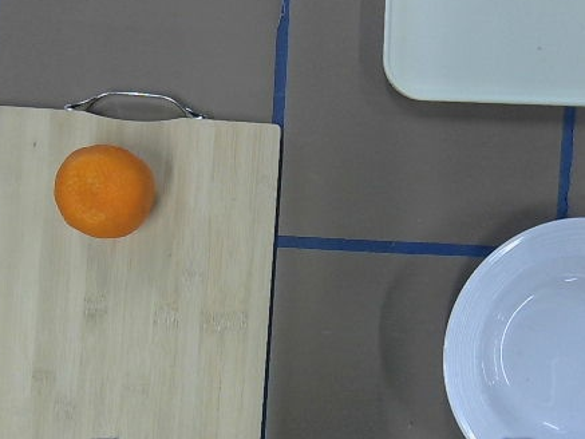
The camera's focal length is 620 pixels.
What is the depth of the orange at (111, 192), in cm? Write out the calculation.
Real size ≈ 7.4 cm
Edge pixels: (54, 192), (155, 192)
Size in pixels = 155 − 54 = 101 px
Distance from the camera = focal length × real size / size in pixels = 620 × 7.4 / 101 = 45.4 cm
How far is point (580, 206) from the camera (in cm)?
52.2
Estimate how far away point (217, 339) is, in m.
0.512
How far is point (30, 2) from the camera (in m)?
0.519
